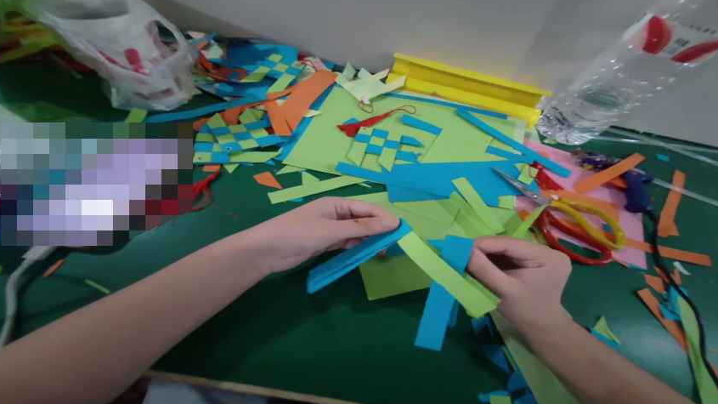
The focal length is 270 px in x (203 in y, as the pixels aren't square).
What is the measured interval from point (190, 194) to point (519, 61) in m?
0.516

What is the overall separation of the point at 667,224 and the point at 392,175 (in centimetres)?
39.7

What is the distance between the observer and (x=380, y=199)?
316 millimetres

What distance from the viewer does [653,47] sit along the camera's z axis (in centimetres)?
25.7

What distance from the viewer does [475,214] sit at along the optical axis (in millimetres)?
307

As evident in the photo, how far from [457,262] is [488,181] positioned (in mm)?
210

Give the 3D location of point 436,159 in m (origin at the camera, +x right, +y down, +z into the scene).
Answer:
(0.109, -0.078, 0.358)

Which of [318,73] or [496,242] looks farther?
[318,73]

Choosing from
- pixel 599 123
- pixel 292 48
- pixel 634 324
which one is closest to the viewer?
pixel 634 324

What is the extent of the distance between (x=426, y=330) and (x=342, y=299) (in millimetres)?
94

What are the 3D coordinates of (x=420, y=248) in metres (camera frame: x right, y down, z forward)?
(0.045, 0.044, 0.187)

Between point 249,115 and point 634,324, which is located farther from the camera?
point 249,115

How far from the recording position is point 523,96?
1.387 feet

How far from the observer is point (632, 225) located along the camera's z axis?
1.048 feet

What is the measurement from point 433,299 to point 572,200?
28.5 centimetres

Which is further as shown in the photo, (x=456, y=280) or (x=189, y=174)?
(x=189, y=174)

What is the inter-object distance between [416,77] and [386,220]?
0.372m

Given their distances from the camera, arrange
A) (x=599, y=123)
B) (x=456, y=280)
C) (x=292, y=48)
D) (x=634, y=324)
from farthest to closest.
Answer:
1. (x=292, y=48)
2. (x=599, y=123)
3. (x=634, y=324)
4. (x=456, y=280)

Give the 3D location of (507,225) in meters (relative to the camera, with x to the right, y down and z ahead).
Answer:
(0.181, 0.038, 0.303)

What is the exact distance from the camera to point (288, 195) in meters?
0.316

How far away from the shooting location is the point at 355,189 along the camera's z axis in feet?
1.070

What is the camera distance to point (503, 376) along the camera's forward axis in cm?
21.3

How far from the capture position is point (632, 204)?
33.4cm
